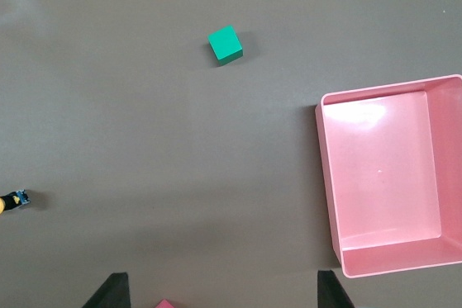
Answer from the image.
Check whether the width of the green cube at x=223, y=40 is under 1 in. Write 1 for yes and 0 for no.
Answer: 0
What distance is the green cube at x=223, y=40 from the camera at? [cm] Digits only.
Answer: 57.6
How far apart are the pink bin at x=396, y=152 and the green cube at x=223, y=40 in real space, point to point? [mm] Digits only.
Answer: 397
